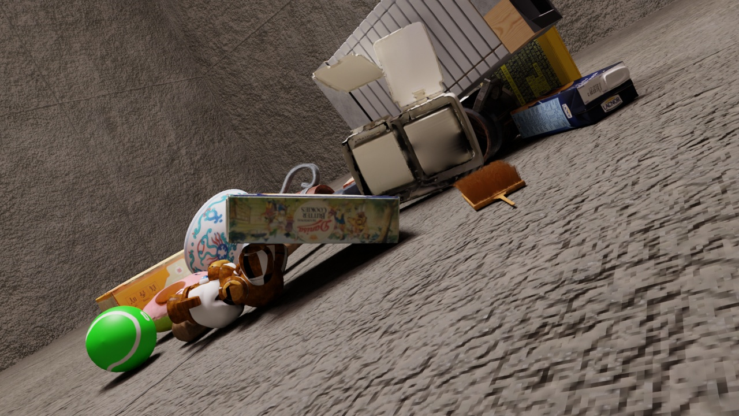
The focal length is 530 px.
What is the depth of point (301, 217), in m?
0.480
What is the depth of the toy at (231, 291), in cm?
48.8
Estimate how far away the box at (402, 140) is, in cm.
60.3
